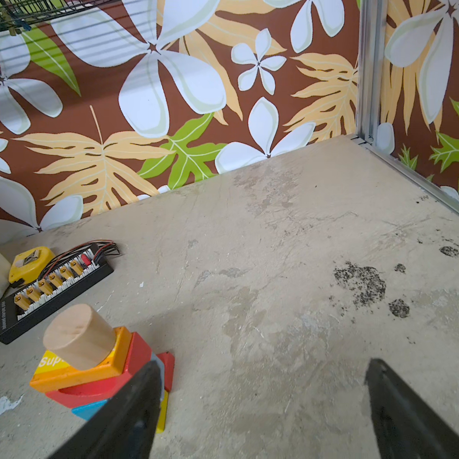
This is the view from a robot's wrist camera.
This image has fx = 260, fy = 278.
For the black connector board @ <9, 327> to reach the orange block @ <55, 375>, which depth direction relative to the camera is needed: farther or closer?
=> Closer
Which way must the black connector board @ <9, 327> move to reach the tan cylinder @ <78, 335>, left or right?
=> Right
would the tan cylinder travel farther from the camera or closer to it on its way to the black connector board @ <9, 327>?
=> Farther
